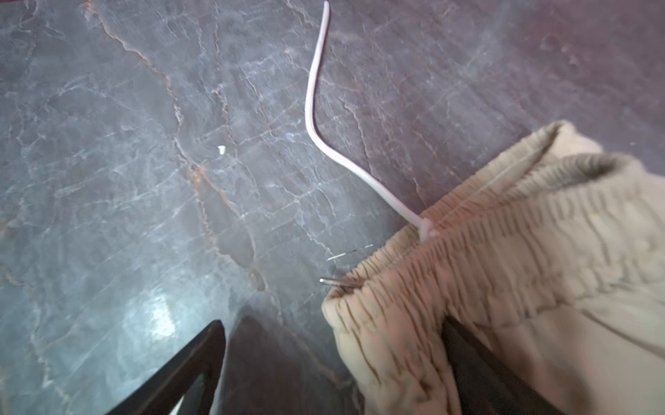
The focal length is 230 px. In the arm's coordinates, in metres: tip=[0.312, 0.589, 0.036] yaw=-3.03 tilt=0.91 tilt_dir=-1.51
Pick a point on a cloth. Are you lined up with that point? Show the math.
Cloth: pixel (541, 264)
Spot straight below the gripper: (323, 333)
Gap right in the picture ≈ 0.085 m
Gap up in the picture ≈ 0.023 m
Picture right, in the arm's axes = (cos(yaw), sin(yaw)) = (cos(-3.03), sin(-3.03)) = (-0.994, -0.111)
Picture up, in the arm's axes = (-sin(yaw), cos(yaw)) = (0.111, -0.994)
Move = gap right × picture right + gap up × picture up = 0.085 × (-0.994, -0.111) + 0.023 × (0.111, -0.994) = (-0.082, -0.032) m
Target = tip + move = (0.312, 0.589) + (-0.082, -0.032) = (0.230, 0.557) m
Distance to move = √((-0.082)² + (-0.032)²) = 0.088 m
Lined up (within 0.02 m)? 0.088 ≥ 0.02, so no
